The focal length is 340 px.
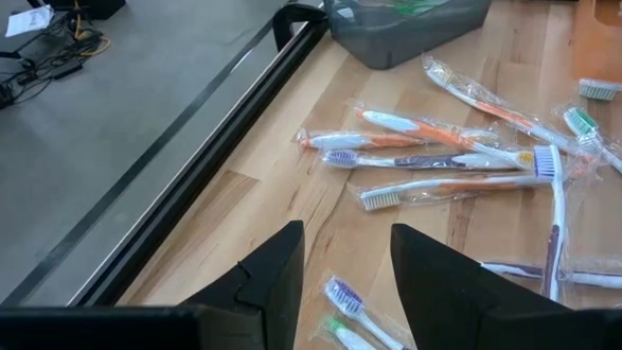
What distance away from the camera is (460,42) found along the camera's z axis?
41.8 centimetres

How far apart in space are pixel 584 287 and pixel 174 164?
160.6 cm

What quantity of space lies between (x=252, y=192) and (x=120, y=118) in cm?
189.6

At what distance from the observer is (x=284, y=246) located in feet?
0.282

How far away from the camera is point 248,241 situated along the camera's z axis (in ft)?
0.963

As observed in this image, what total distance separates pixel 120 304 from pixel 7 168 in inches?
82.09

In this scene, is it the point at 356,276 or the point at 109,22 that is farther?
the point at 109,22

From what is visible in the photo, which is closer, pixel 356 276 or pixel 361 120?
pixel 356 276

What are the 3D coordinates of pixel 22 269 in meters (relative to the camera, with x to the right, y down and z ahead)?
(-1.155, 0.380, 1.379)

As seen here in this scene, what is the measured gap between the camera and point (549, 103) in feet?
1.093

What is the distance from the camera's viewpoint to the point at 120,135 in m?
1.810

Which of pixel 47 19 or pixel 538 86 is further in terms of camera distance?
pixel 47 19

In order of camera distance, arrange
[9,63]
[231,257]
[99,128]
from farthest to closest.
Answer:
[9,63] → [99,128] → [231,257]

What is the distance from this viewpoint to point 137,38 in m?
2.436

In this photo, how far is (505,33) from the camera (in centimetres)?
41.5

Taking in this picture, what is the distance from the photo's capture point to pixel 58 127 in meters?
1.940

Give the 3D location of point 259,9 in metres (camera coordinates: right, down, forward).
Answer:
(-0.368, -1.176, 2.434)

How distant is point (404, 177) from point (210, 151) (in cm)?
19.2

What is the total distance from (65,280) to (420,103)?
4.910 feet

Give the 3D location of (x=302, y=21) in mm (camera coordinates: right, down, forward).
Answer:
(-12, -210, 471)

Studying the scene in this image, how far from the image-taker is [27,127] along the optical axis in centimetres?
198.9

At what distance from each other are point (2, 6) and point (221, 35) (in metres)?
2.250

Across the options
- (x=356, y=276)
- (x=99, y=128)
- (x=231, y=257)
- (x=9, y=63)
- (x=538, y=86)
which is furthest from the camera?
(x=9, y=63)
